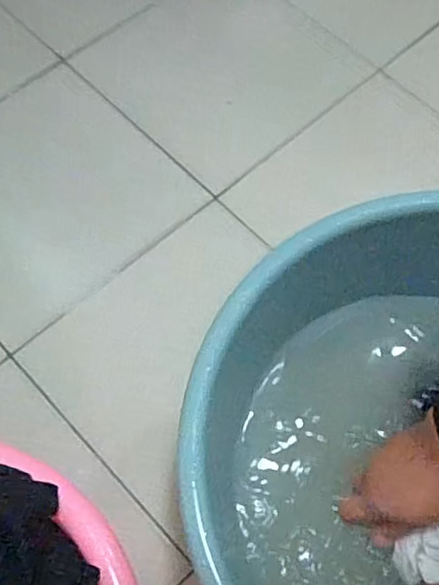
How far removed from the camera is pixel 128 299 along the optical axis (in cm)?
71.2

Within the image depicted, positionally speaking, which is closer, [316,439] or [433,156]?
[316,439]

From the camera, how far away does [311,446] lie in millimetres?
575

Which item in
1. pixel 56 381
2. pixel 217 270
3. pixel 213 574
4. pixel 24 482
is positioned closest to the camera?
pixel 213 574

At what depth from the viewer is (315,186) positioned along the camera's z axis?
0.784 meters

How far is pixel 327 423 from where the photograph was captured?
0.586 m

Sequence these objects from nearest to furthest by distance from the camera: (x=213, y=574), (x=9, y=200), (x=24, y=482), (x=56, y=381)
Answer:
(x=213, y=574) → (x=24, y=482) → (x=56, y=381) → (x=9, y=200)

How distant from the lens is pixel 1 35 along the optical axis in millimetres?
925

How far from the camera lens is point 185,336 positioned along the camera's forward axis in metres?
0.706

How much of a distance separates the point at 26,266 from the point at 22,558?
0.620m

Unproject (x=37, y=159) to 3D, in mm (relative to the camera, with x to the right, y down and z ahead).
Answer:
(-244, -176, 872)

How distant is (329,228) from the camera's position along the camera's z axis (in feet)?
1.759

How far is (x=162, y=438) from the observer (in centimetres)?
64.3

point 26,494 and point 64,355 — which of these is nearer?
point 26,494

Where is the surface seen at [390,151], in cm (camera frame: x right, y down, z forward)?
(22.0, -17.9, 79.9)

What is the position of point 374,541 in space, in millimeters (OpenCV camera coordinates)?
(141, 226, 533)

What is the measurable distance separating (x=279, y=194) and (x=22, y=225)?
406mm

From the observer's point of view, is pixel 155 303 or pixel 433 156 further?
pixel 433 156

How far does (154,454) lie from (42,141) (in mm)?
455

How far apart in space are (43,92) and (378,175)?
0.439m

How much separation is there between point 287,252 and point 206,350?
110mm

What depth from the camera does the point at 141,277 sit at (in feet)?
2.362

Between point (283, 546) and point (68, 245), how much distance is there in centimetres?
59.8
